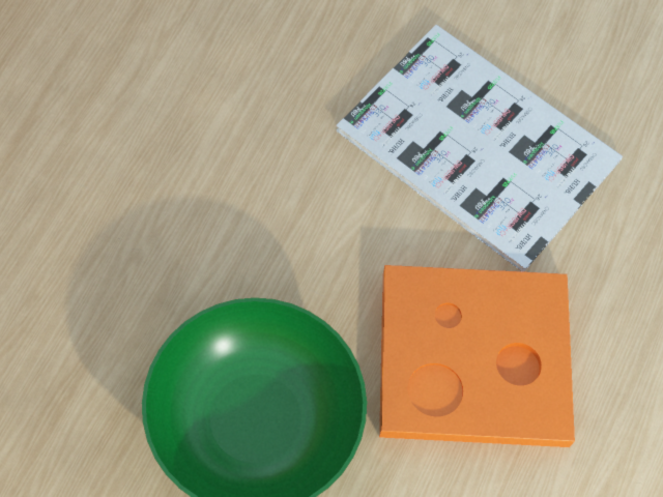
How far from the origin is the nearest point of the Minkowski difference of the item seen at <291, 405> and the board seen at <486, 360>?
23 millimeters
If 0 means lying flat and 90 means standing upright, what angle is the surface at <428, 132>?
0°
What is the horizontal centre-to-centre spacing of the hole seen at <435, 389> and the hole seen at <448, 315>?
60 millimeters
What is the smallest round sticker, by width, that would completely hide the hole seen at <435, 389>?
41 millimeters
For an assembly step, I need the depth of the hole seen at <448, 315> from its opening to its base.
4 millimeters
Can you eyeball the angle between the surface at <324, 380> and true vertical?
47°
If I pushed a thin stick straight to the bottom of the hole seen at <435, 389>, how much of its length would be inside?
3 millimeters
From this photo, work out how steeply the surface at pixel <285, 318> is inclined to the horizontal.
60°
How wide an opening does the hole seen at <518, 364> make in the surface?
34 millimeters
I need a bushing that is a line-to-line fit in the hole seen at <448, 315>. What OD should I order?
21 millimeters
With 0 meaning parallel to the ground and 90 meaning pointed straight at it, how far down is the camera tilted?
66°
